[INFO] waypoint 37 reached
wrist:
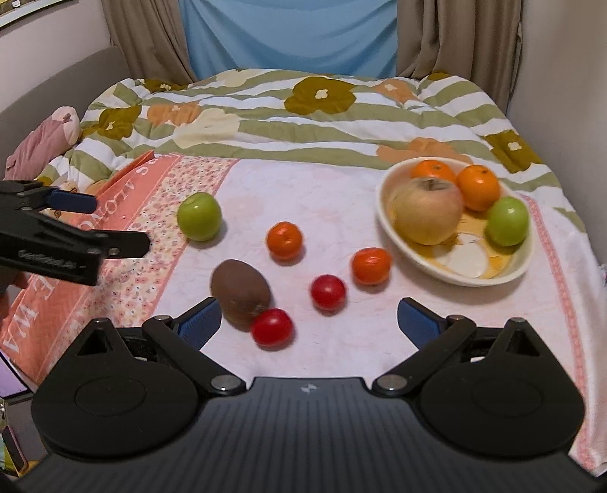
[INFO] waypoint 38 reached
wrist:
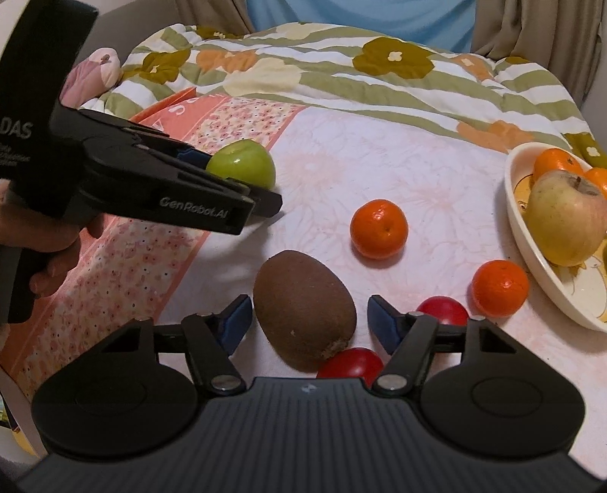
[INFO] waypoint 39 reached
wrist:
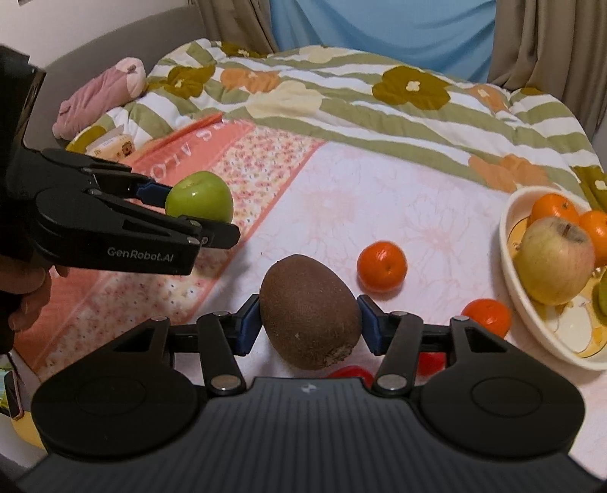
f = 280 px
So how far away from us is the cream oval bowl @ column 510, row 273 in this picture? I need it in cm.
16.8 centimetres.
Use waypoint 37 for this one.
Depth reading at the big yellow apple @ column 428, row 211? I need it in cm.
24.4 centimetres.
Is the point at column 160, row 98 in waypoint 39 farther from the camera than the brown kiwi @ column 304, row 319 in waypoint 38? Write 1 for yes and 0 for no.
1
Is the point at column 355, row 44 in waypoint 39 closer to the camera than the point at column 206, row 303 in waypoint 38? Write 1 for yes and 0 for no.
0
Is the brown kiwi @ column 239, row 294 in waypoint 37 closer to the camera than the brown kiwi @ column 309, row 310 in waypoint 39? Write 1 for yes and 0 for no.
0
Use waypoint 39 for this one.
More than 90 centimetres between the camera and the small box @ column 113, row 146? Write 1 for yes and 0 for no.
0
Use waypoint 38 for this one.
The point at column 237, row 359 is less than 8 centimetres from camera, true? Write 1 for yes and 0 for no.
0
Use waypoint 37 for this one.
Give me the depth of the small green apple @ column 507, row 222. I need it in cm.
24.9 centimetres.
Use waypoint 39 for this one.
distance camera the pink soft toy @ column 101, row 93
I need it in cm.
69.8 centimetres.
